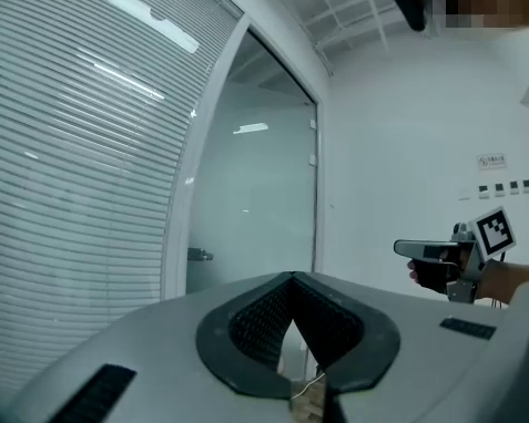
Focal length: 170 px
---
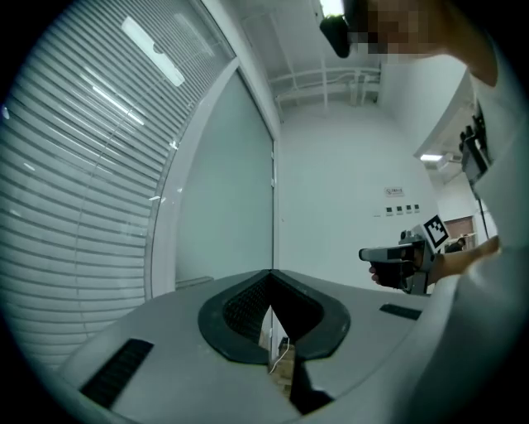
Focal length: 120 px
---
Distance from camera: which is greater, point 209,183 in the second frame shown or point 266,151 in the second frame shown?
point 266,151 in the second frame shown
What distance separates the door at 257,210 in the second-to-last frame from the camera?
29.6 in
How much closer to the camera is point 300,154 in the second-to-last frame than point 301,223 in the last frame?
7.6 in
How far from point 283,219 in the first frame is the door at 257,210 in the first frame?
7.4 in
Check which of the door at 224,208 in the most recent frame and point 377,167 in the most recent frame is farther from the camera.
point 377,167 in the most recent frame
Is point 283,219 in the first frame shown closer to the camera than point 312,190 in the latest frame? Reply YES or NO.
YES
